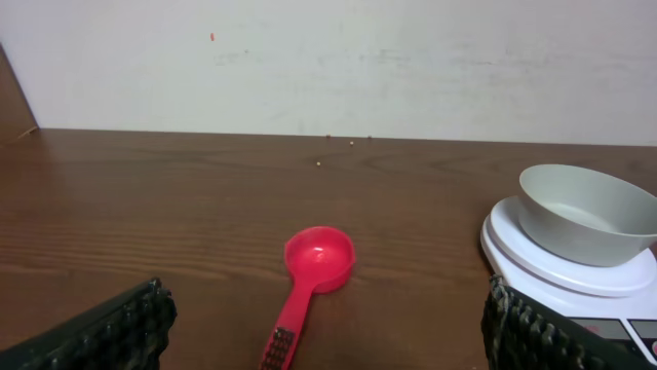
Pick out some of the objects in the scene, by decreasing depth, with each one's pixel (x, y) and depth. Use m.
gray bowl: [580, 215], 0.352 m
red measuring spoon: [320, 259], 0.324 m
white kitchen scale: [618, 304], 0.275 m

